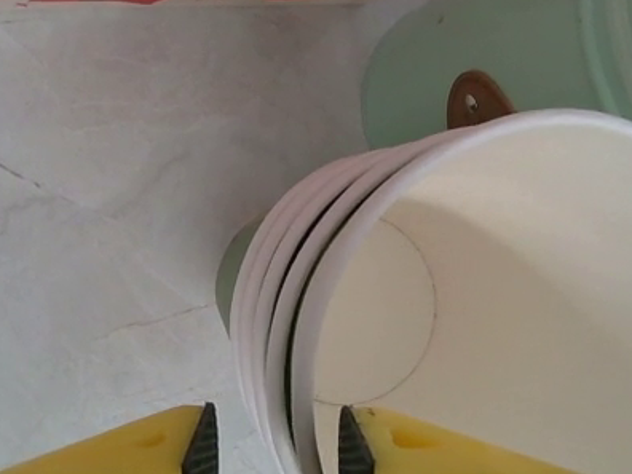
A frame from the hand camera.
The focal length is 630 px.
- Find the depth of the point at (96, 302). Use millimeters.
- Around 245 mm.
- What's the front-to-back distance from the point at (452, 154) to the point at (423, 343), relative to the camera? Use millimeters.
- Around 111 mm.
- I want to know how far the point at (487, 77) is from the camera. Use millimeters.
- Around 181 mm.
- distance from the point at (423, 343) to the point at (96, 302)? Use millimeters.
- Around 127 mm.
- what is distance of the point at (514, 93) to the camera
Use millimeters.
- Around 172 mm.
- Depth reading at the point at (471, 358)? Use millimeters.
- Around 191 mm.
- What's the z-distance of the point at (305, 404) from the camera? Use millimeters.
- Around 90 mm.
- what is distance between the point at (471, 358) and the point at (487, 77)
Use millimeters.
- Around 82 mm.
